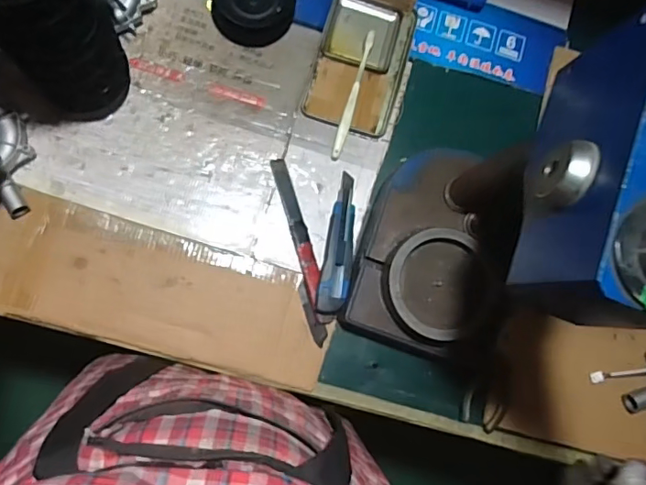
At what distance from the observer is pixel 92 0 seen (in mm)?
458

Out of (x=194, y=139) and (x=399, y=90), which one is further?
(x=399, y=90)

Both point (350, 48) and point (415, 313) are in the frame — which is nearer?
point (415, 313)

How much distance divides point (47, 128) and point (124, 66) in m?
0.12

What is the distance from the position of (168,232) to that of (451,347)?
1.252ft

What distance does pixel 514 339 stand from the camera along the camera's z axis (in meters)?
0.66

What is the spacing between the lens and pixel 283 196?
0.65 meters

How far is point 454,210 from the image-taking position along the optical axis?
0.64 metres

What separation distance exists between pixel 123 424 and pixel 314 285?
0.33 meters

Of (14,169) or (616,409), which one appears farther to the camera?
(616,409)

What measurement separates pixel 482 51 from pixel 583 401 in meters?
0.49

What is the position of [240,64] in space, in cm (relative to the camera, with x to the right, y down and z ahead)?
(-11.0, -23.6, 66.7)

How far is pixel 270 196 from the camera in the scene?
2.127 ft

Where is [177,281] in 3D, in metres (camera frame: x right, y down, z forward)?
(-0.179, 0.048, 0.612)

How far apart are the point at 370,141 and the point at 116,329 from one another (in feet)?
1.32

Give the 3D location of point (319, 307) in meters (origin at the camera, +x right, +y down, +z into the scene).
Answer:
(-0.006, 0.078, 0.619)

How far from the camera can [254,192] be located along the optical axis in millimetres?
645

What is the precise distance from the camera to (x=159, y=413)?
1.157 feet

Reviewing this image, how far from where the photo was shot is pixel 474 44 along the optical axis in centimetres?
73.0

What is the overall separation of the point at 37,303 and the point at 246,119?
34.3 centimetres

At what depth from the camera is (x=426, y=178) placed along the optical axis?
0.64m
